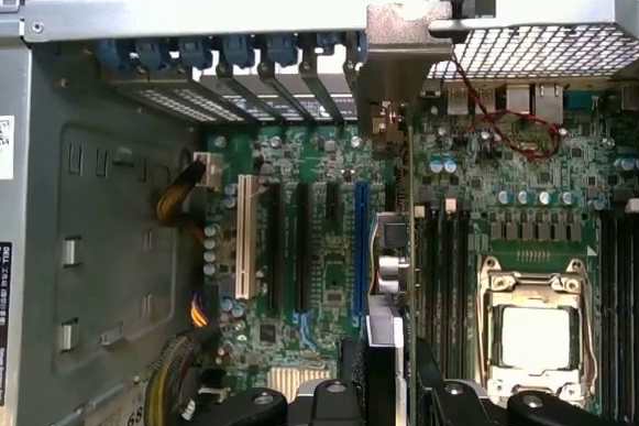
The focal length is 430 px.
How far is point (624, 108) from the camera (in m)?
0.267
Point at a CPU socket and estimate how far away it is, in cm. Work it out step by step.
Location: (533, 316)
Opposite edges: (478, 331), (592, 331)
Apparent size = 592 − 478 = 114 px
Actual size ≈ 7.3 cm
Depth = focal length × actual size ÷ apparent size = 430 × 7.3 ÷ 114 = 27.5 cm
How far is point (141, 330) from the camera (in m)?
0.255
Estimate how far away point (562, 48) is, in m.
0.215
